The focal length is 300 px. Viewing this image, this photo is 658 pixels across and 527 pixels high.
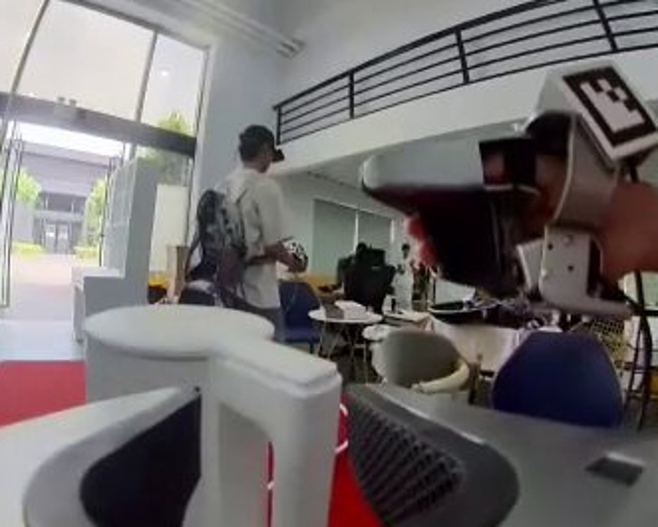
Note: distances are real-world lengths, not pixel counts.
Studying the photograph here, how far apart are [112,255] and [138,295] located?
0.542 metres

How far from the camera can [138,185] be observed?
215.5 cm

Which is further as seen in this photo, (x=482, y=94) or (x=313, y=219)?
(x=313, y=219)

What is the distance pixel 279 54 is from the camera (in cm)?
400.9

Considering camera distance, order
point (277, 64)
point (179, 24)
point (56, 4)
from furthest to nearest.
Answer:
point (277, 64) → point (179, 24) → point (56, 4)

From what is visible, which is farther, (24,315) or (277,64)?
(277,64)

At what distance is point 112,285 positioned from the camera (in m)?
2.007

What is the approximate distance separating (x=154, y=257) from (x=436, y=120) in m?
3.405

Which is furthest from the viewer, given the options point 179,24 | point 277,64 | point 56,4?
point 277,64

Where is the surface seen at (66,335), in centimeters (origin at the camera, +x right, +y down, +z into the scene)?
(-243.2, 74.1, 212.6)

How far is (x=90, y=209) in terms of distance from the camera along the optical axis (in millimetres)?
2689

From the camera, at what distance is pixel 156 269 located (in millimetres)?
3136

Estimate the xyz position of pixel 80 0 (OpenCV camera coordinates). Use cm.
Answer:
(-267.6, -306.8, 192.9)

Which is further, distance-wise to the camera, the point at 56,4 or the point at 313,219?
the point at 313,219

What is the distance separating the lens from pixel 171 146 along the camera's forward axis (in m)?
3.177

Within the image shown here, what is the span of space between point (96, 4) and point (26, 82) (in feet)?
4.360

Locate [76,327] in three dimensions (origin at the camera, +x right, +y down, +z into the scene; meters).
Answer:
(-2.199, 0.619, 2.046)

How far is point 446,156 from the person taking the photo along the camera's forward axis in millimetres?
142

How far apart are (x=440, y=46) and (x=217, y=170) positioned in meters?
2.919

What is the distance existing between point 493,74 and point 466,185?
3.255 m

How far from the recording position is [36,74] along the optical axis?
1.808 meters

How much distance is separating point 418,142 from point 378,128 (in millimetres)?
501

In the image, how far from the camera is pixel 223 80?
3.390 metres
